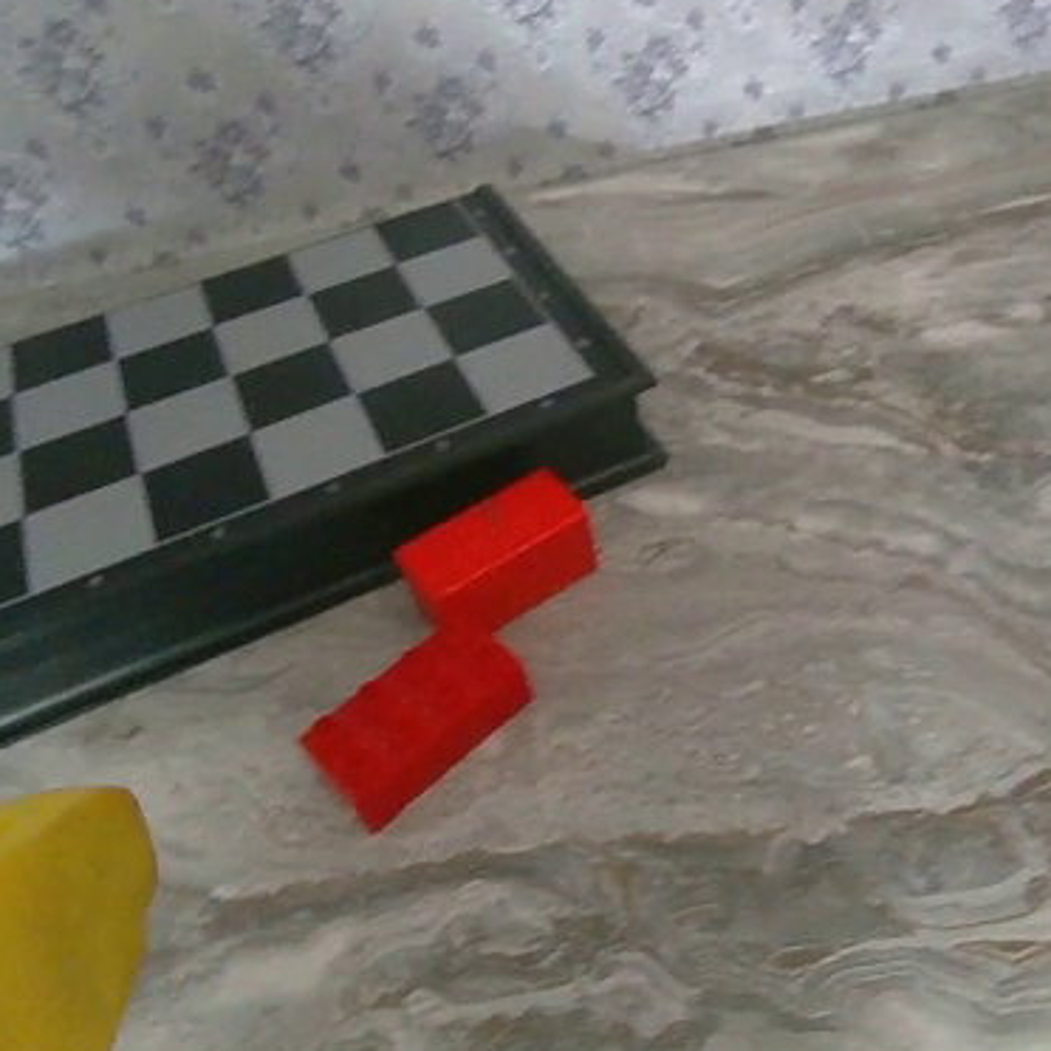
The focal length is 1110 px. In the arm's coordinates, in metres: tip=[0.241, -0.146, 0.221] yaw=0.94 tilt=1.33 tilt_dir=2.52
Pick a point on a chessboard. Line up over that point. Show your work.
Chessboard: pixel (29, 529)
Going straight down, the gripper lands: below the picture
Offset right in the picture ≈ -0.237 m
Offset up in the picture ≈ 0.218 m
Picture right, in the arm's axes = (cos(yaw), sin(yaw)) = (cos(0.94), sin(0.94)) = (0.590, 0.808)
Picture up, in the arm's axes = (-sin(yaw), cos(yaw)) = (-0.808, 0.590)
Move = offset right * picture right + offset up * picture up = -0.237 * (0.590, 0.808) + 0.218 * (-0.808, 0.590) = (-0.316, -0.063) m
New position = tip + move = (0.241, -0.146) + (-0.316, -0.063) = (-0.075, -0.209) m
Length of the move = sqrt((-0.316)^2 + (-0.063)^2) = 0.322 m
Lined up before the move (within 0.02 m)? 0.322 >= 0.02, so no
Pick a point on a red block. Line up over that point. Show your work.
Red block: pixel (487, 566)
Going straight down, the gripper lands: below the picture
Offset right in the picture ≈ -0.078 m
Offset up in the picture ≈ 0.200 m
Picture right, in the arm's axes = (cos(yaw), sin(yaw)) = (cos(0.94), sin(0.94)) = (0.590, 0.808)
Picture up, in the arm's axes = (-sin(yaw), cos(yaw)) = (-0.808, 0.590)
Move = offset right * picture right + offset up * picture up = -0.078 * (0.590, 0.808) + 0.200 * (-0.808, 0.590) = (-0.208, 0.055) m
New position = tip + move = (0.241, -0.146) + (-0.208, 0.055) = (0.033, -0.091) m
Length of the move = sqrt((-0.208)^2 + 0.055^2) = 0.215 m
Lined up before the move (within 0.02 m)? 0.215 >= 0.02, so no
